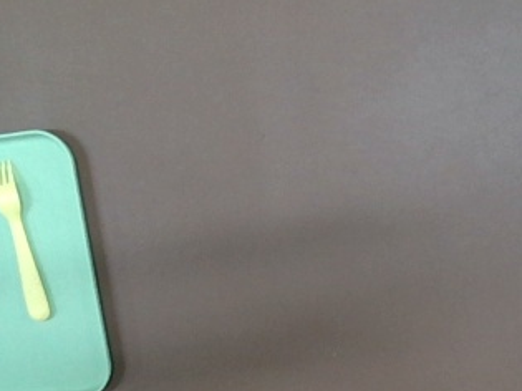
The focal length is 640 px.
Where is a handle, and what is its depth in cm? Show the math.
Location: (33, 287)
Edge pixels: (16, 219), (41, 320)
Apparent span = √((41 − 16)² + (320 − 219)²) = 104 px
Physical span ≈ 10.1 cm
Distance from the camera = focal length × physical span / apparent span = 640 × 10.1 / 104 = 62.2 cm
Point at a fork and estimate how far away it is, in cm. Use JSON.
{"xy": [4, 183], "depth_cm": 61.1}
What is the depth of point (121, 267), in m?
0.62
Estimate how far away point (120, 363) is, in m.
0.64
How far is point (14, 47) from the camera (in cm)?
59.4
